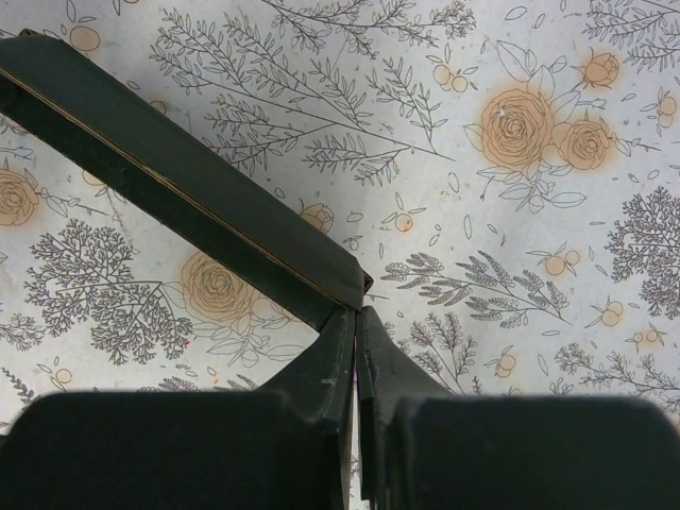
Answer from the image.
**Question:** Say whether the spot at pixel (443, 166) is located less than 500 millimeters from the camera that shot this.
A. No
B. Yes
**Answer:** B

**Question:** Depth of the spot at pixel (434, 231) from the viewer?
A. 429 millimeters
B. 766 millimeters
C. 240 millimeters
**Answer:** C

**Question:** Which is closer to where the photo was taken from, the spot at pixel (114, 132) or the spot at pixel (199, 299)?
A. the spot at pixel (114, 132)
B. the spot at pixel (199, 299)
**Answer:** A

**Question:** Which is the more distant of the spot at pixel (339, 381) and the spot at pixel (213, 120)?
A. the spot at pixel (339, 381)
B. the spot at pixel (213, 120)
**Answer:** B

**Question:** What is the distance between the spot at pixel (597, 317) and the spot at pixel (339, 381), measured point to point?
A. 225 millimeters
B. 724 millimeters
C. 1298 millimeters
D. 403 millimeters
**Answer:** A

